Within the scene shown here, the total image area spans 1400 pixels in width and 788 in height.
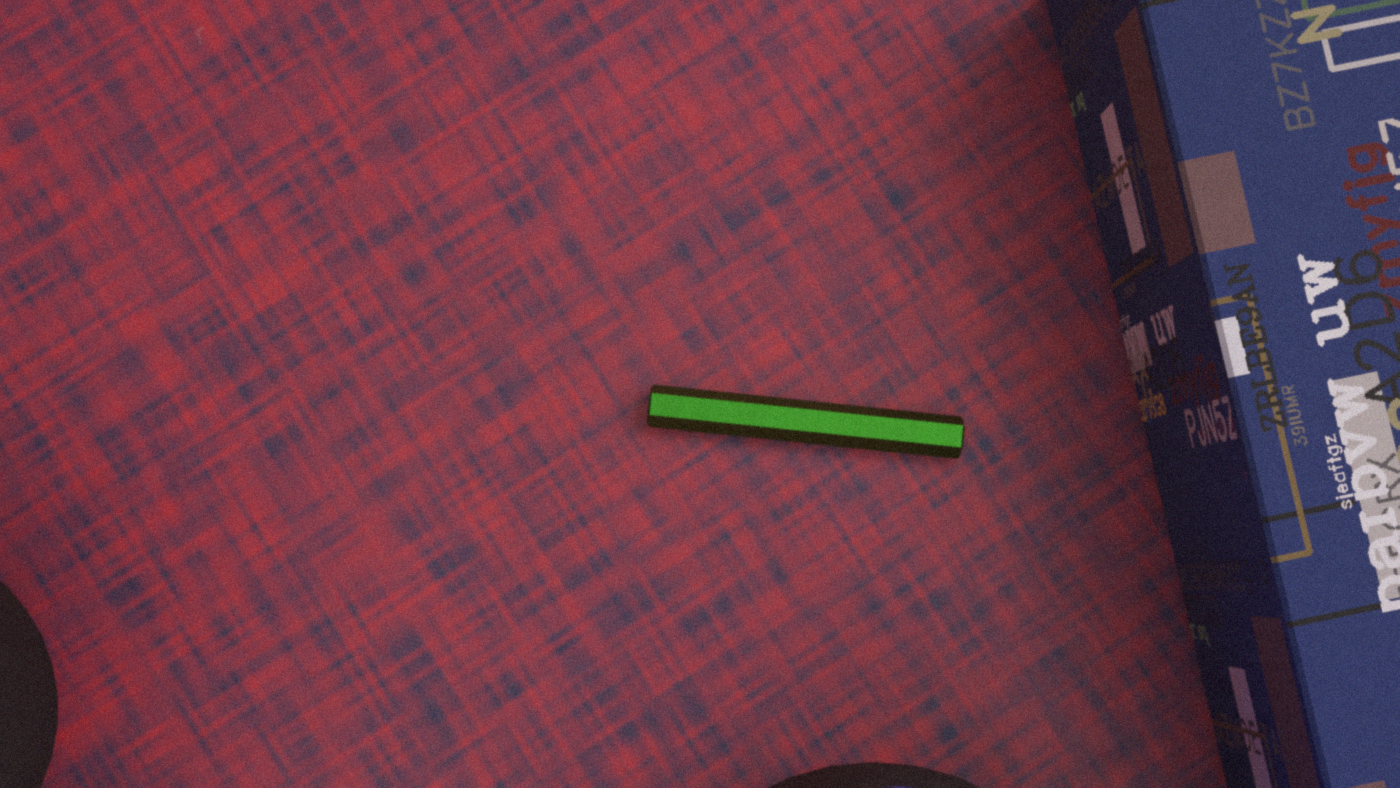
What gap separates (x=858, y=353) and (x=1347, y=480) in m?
0.09

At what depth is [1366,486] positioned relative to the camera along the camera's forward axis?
0.28 meters

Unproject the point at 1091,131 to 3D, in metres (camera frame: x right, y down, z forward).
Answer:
(0.071, -0.047, 0.333)

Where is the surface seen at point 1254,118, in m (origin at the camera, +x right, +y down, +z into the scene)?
(0.086, -0.043, 0.287)

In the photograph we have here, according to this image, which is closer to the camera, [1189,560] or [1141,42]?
[1141,42]

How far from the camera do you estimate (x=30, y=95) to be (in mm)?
345

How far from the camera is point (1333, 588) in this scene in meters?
0.28

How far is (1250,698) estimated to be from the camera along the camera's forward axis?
1.005ft

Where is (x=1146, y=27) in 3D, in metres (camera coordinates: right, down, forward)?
(0.070, -0.057, 0.289)

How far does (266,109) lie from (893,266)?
121 mm

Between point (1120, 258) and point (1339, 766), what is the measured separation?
9.9cm

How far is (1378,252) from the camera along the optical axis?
285mm

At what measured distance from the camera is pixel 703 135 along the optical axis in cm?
34.5

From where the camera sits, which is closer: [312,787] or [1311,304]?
[1311,304]

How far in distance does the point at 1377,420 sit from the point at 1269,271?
0.03 metres

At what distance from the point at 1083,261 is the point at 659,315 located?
7.9 centimetres

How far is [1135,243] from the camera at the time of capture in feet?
1.05

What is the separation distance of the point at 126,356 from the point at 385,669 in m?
0.07

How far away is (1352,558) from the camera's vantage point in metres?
0.28

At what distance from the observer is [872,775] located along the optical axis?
1.027 feet

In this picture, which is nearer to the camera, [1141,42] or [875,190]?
[1141,42]
